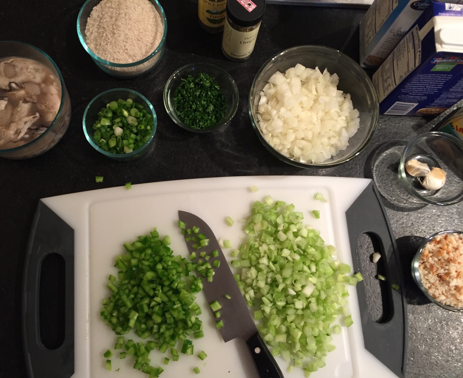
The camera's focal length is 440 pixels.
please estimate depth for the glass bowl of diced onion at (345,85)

22.3 inches

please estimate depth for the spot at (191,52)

23.2 inches

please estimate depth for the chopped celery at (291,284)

19.7 inches

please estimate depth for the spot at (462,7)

17.9 inches

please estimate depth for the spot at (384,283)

21.7 inches

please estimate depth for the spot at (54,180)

21.5 inches

